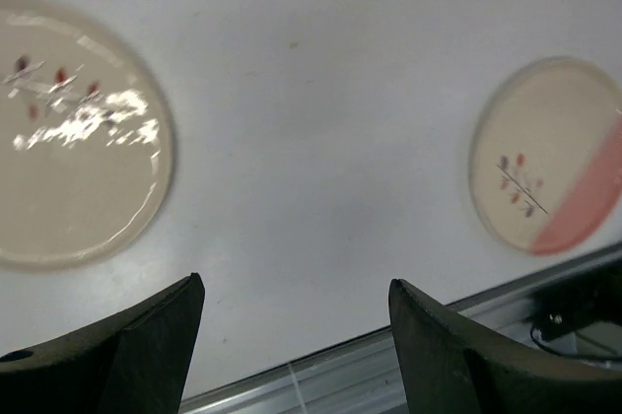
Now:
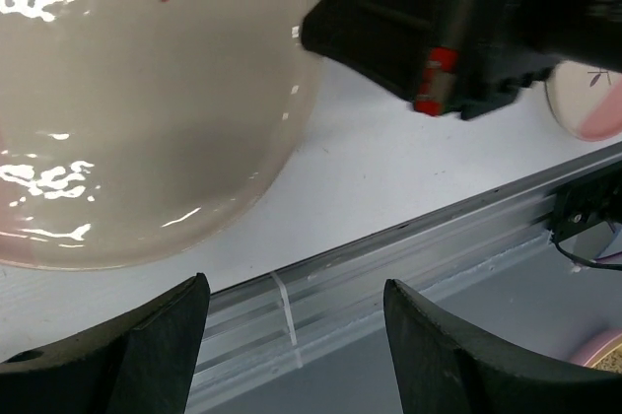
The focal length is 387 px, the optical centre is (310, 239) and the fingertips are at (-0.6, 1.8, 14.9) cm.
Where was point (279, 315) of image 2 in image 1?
[292, 396]
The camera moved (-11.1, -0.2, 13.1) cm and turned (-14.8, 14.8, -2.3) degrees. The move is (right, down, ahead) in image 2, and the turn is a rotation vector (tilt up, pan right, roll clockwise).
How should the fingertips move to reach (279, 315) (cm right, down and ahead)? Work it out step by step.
Same point in image 1: (292, 396)
Lens distortion: small
Without the rotation = (292, 396) rotated by (14.8, -14.8, 2.3) degrees = (188, 290)
Parallax in x = 188 - 279 = -91 px
Pixels from centre = 188 - 310 = -122 px
Depth = (focal length * move right - pixels from centre * move ahead) / parallax = (387 * (-11.1) - (-122) * 13.1) / (-91) = (-4295.7 - (-1598.2)) / (-91) = -2697.5 / (-91) = 29.6 cm
Right of the camera = (x - centre x) * depth / focal length = (279 - 310) * 29.6 / 387 = -2.4 cm
Down from the camera = (y - centre y) * depth / focal length = (315 - 239) * 29.6 / 387 = 5.8 cm
From the fingertips = (right, down, depth) - fingertips = (-2.4, 5.8, 29.6) - (-0.6, 1.8, 14.9) = (-1.8, 4.0, 14.7) cm
Would closing now pinch that exact spot? no
